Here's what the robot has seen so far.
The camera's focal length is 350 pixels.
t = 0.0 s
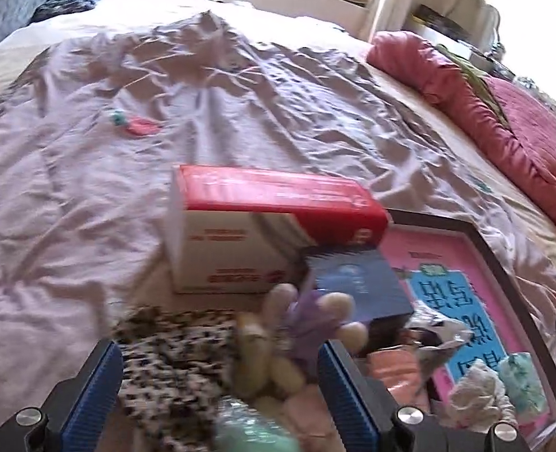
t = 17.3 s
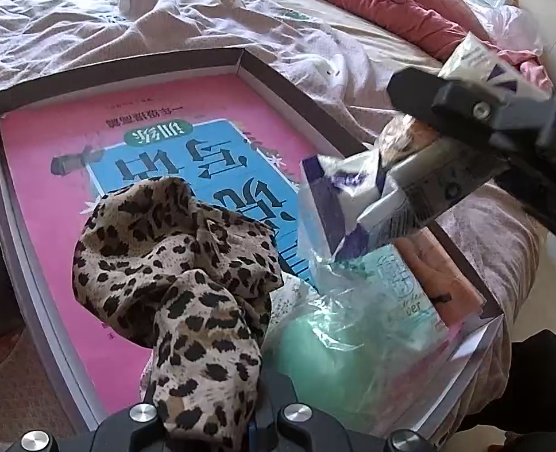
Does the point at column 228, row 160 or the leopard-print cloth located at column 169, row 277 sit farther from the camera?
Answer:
The point at column 228, row 160
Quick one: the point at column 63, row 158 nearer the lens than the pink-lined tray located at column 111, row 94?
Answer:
Yep
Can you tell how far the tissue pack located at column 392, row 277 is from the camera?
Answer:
Approx. 7 inches
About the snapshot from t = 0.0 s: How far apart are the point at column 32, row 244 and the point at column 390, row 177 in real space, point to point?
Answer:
Approx. 18 inches
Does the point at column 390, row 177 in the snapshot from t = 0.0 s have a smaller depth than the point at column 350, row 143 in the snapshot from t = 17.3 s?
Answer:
Nope
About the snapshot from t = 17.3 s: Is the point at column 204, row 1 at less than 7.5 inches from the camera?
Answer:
Nope
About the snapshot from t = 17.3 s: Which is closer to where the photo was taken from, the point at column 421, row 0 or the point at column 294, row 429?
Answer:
The point at column 294, row 429
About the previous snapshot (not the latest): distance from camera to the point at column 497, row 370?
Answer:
Approx. 12 inches
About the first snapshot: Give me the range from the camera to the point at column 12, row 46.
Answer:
Approx. 23 inches
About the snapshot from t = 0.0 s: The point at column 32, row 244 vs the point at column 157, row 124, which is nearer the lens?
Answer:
The point at column 32, row 244
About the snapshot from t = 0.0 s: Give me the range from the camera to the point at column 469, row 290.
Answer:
Approx. 15 inches
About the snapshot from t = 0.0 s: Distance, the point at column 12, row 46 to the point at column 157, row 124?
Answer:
Approx. 21 inches
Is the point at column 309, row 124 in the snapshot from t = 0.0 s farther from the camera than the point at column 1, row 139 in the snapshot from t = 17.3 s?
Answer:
Yep
